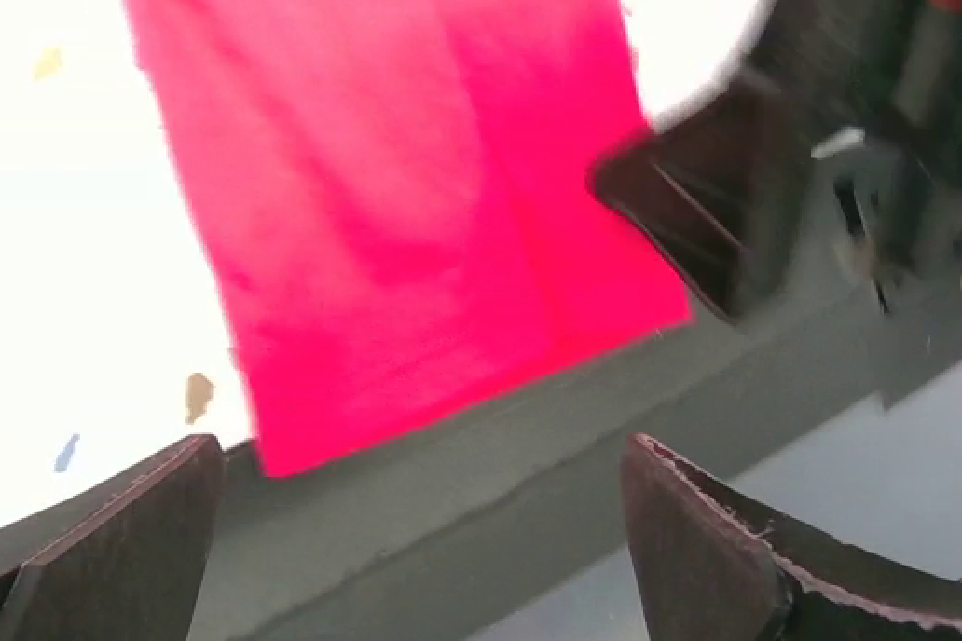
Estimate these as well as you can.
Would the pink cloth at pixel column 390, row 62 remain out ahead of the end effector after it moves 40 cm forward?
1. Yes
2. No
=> 2. No
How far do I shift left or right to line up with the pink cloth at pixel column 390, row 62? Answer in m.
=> Left: 0.015 m.
